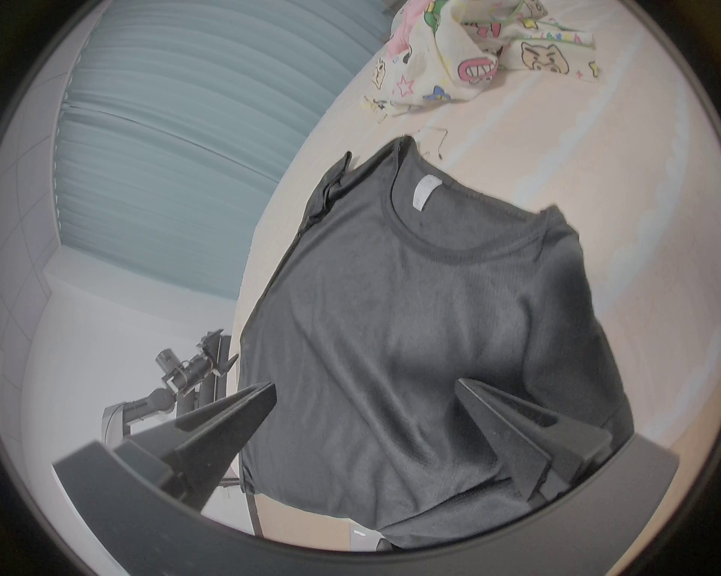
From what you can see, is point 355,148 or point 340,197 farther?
point 355,148

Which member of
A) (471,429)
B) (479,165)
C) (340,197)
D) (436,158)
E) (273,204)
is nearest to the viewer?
(471,429)

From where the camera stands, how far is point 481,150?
0.405 feet

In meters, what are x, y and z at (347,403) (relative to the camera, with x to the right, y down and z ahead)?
(-0.011, 0.097, 0.149)

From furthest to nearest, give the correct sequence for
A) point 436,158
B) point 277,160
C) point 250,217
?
point 250,217, point 277,160, point 436,158

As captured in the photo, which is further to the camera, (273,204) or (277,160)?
(277,160)

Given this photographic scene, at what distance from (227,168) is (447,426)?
1.83m

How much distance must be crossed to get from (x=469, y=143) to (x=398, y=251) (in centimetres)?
12.0

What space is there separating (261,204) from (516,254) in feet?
5.97

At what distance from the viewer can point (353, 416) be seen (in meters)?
0.14

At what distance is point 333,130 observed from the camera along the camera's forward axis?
1.639 feet

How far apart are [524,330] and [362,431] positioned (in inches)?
5.01

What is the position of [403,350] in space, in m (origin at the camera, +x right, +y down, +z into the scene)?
(0.029, 0.043, 0.128)

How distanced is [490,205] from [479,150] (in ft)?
0.21

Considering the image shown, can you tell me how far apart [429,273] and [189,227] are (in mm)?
2166

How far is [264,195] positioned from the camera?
1.42 meters

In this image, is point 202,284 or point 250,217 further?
point 202,284

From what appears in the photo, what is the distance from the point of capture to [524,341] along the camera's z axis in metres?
0.07

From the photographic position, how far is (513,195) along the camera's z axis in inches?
3.94

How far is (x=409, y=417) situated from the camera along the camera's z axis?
0.348ft

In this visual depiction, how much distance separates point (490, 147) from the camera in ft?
0.39

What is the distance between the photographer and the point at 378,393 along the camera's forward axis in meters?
0.13

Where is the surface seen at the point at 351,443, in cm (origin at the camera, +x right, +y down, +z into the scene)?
(-0.7, 12.6, 13.2)
